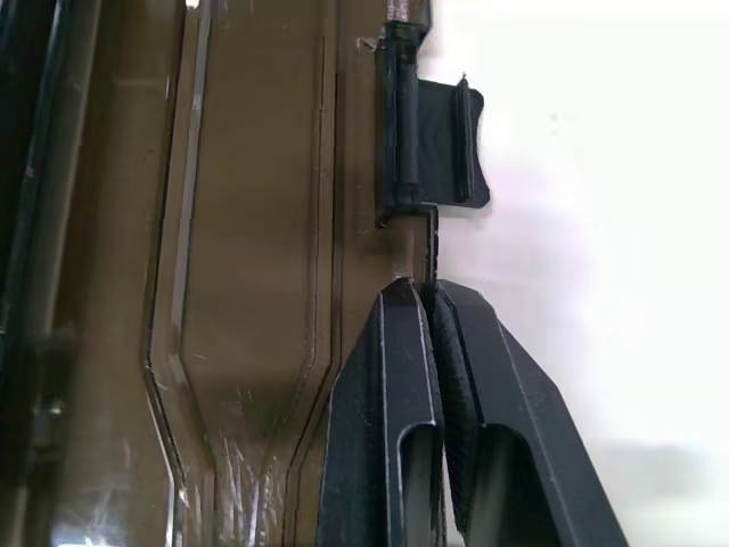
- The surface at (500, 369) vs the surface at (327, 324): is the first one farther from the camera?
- no
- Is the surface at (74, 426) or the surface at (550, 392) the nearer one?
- the surface at (550, 392)
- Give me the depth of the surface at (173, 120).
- about 10.8cm
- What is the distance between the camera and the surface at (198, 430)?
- about 9.1cm
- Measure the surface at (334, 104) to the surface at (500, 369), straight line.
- about 7.9cm
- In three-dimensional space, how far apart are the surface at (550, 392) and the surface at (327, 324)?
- about 5.0cm
